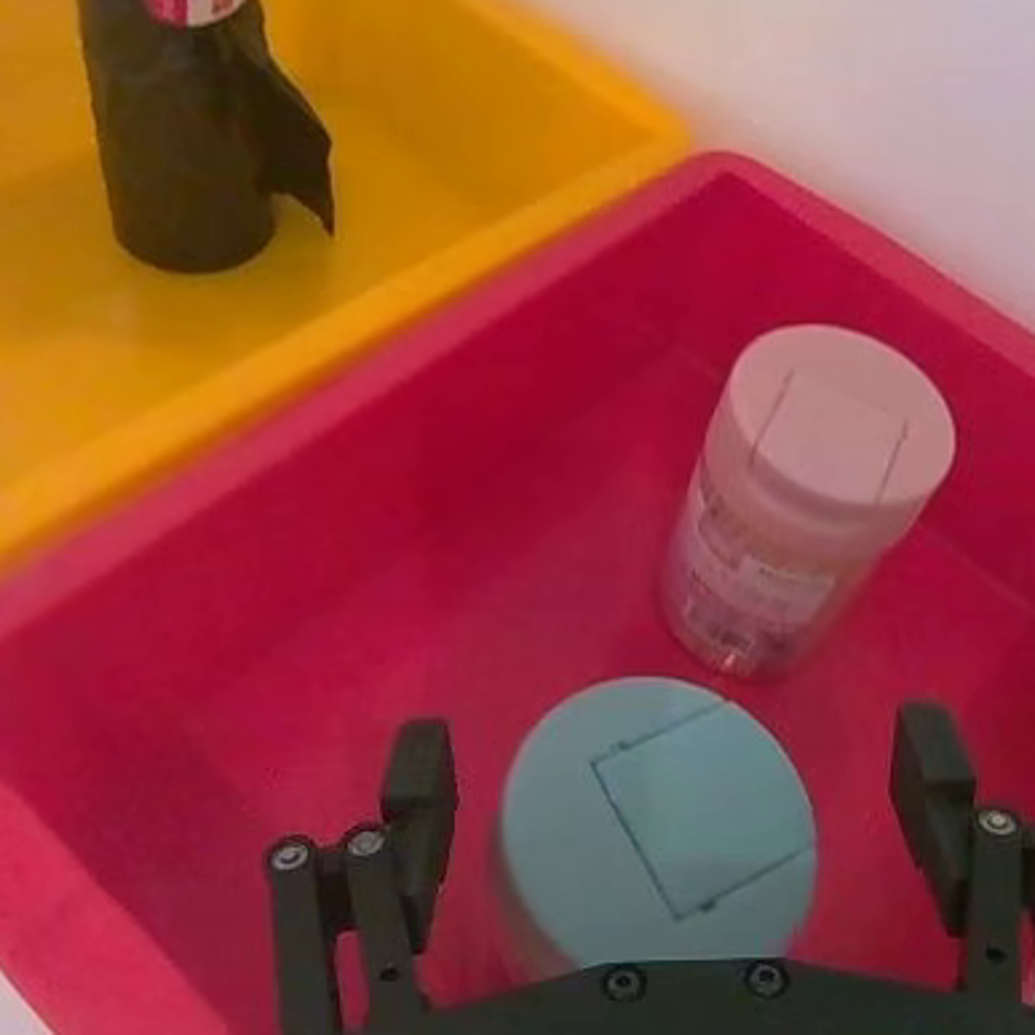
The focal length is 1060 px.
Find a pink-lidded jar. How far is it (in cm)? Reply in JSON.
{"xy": [830, 442], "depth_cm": 21.4}
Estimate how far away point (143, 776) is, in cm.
22.8
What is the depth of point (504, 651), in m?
0.26
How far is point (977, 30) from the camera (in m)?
0.26
